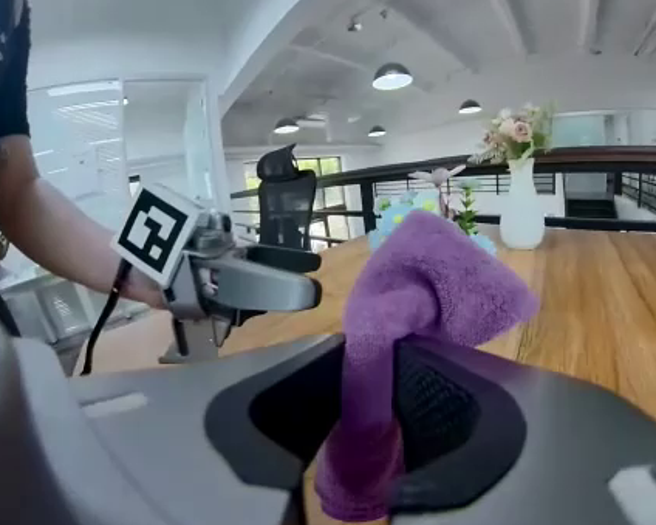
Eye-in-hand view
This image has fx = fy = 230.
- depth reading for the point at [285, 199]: 117.0 cm
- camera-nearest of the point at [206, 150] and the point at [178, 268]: The point at [178, 268]
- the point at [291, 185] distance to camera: 112.0 cm
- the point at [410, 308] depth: 9.8 cm
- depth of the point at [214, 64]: 201.4 cm
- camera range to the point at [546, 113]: 26.6 cm
